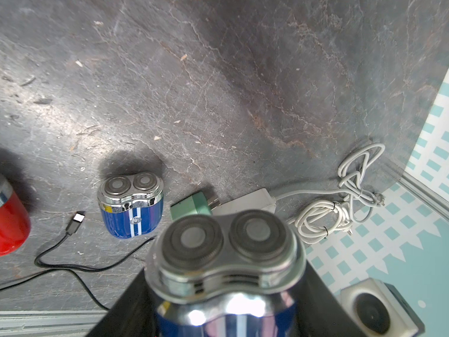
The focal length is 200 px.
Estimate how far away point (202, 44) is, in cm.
15.5
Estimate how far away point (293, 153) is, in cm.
29.6
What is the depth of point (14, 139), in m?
0.14
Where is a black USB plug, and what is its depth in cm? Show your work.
Pixel: (75, 222)
Edges: (68, 234), (80, 213)
Span in the image = √((80 − 68)² + (234 − 213)²) = 24 px
Physical span ≈ 2.5 cm
Distance = focal length × physical span ÷ span in the image = 200 × 2.5 ÷ 24 = 20.8 cm
